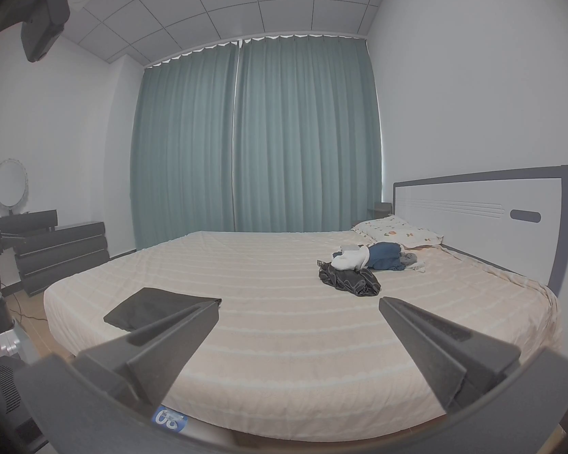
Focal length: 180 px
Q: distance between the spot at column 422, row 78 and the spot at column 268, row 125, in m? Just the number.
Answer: 1.56
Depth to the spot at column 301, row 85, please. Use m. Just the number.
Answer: 1.68
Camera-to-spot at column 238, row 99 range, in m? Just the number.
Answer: 1.75
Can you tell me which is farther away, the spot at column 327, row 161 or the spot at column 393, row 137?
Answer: spot at column 327, row 161
